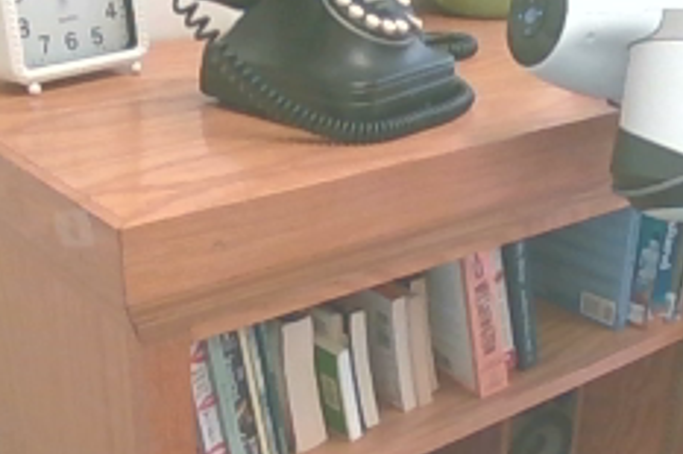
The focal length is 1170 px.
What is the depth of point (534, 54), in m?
0.813
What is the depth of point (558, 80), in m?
0.834
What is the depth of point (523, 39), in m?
0.822
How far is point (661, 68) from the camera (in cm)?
77.0
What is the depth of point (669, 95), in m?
0.767
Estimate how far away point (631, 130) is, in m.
0.790
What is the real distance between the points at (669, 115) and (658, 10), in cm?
7.1
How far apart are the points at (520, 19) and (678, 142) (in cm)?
15.0
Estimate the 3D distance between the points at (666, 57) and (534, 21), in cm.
9.9
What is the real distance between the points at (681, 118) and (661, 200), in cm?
5.5
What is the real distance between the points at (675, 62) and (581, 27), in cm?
6.9
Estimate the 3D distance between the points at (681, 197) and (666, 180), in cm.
1.6
